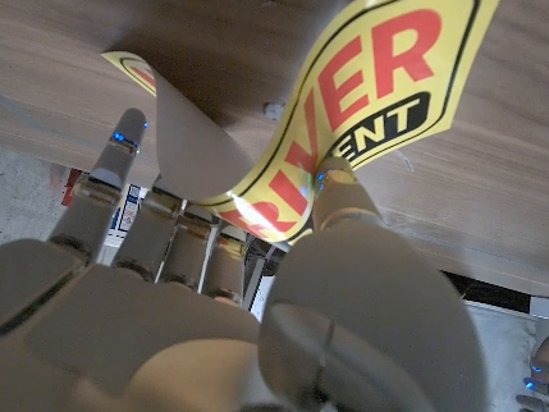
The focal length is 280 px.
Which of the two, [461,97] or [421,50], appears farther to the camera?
[461,97]

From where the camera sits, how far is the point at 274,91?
170 mm

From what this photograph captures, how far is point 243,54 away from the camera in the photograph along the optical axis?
0.14 m

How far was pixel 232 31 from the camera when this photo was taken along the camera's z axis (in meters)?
0.13

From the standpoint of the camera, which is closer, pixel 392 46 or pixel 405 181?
pixel 392 46

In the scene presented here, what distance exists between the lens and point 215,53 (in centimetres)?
14.5

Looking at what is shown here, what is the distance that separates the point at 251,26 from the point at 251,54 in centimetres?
1.7

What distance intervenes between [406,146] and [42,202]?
0.94 m

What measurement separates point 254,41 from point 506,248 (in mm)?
431

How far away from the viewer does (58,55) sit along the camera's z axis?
6.70 inches

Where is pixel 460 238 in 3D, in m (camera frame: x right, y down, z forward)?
(0.238, 0.041, 0.415)

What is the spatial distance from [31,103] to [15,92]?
15 millimetres

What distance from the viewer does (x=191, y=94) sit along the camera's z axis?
187 millimetres

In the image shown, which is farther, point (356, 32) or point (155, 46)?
point (155, 46)

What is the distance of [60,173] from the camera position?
810mm

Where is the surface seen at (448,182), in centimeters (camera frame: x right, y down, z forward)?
(13.3, -1.7, 24.7)

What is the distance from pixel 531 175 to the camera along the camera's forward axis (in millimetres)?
211
